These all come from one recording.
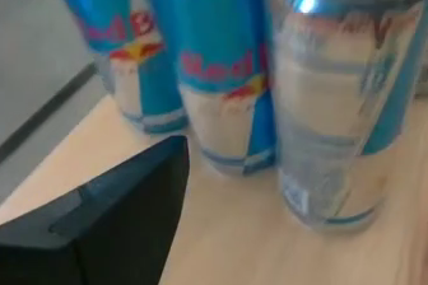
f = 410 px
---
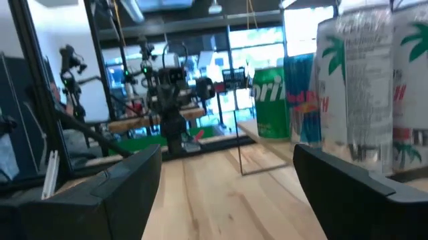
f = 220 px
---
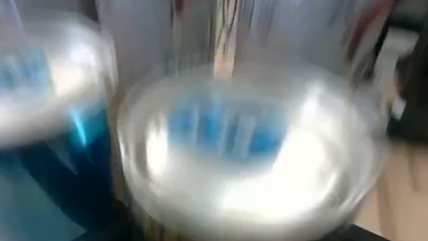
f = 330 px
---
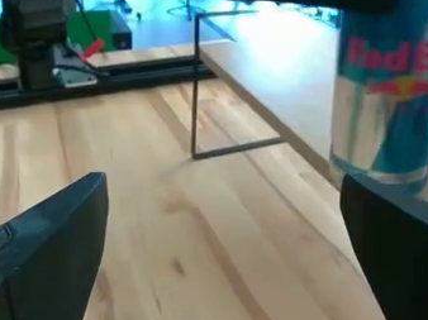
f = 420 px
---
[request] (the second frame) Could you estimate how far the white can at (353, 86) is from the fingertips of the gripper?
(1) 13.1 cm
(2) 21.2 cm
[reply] 1
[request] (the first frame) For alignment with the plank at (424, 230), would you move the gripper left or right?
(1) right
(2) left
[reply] 1
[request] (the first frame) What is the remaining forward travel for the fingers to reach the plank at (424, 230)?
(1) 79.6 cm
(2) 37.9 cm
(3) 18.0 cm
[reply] 3
